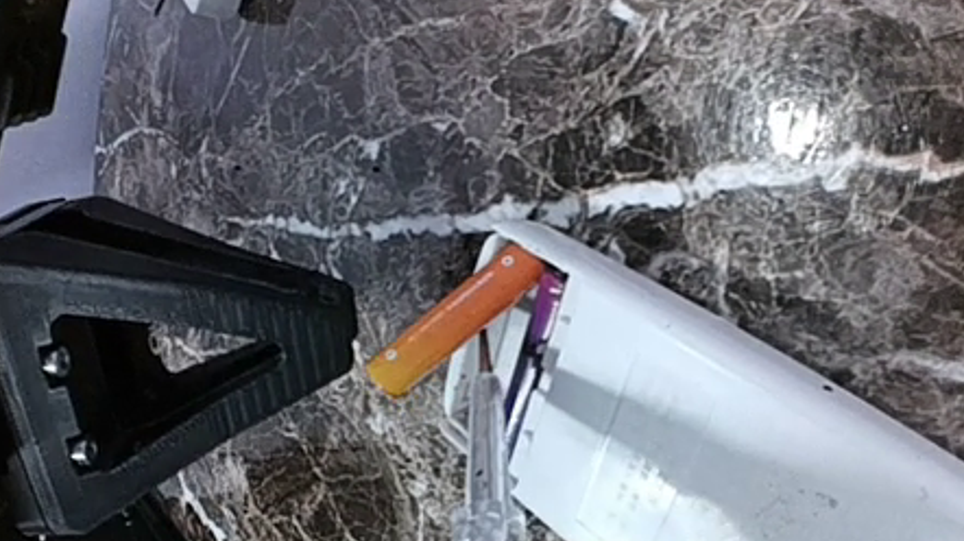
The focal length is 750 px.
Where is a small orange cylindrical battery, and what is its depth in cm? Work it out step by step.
Pixel: (493, 289)
Edge pixels: (378, 386), (534, 256)
Apparent size = √((534 − 378)² + (386 − 256)²) = 203 px
Real size ≈ 4.2 cm
Depth = focal length × real size / apparent size = 750 × 4.2 / 203 = 15.5 cm
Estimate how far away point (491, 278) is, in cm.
15.0
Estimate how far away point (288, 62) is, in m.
0.25
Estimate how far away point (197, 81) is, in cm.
31.4
